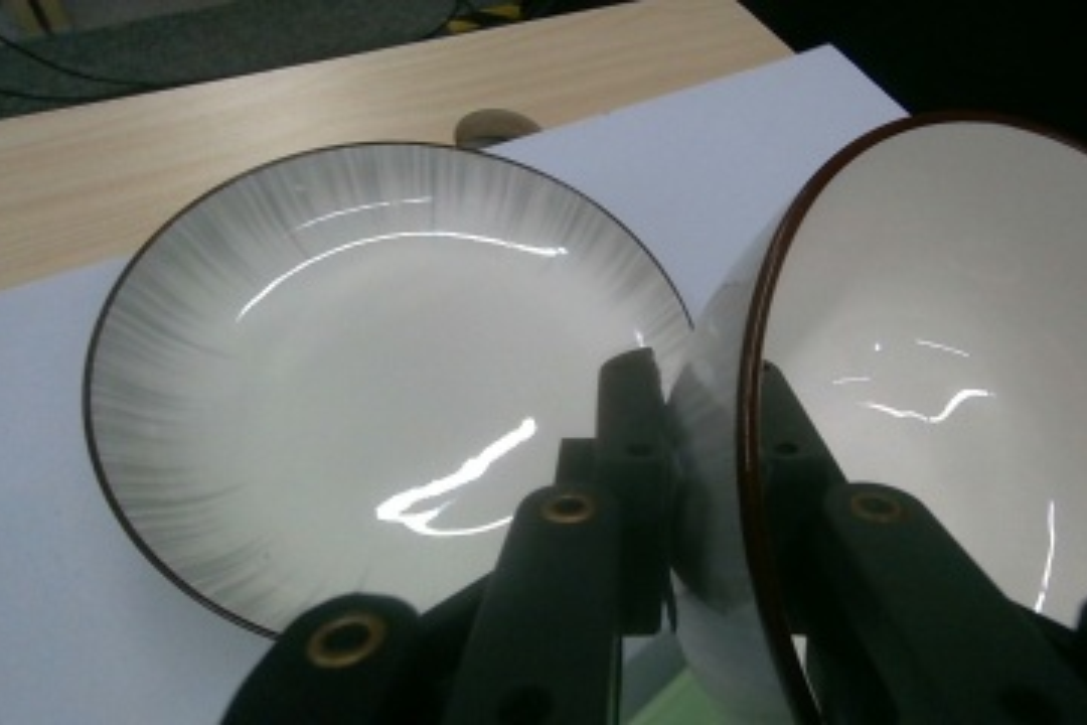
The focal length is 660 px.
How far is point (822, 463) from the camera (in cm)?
7.2
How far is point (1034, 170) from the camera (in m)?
0.093
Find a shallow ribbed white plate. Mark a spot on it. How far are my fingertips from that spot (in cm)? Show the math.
Where the fingertips would meet: at (681, 400), depth ≈ 11.2 cm
Shallow ribbed white plate: at (369, 315), depth ≈ 23.1 cm
Forward = object depth - fingertip depth = 23.1 - 11.2 = 11.9 cm
Right of the fingertips ≈ -9.9 cm
Down from the fingertips ≈ -2.3 cm
Distance = √(forward² + right² + down²) = √(11.9² + (-9.9)² + (-2.3)²) = 15.6 cm
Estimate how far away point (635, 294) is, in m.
0.247
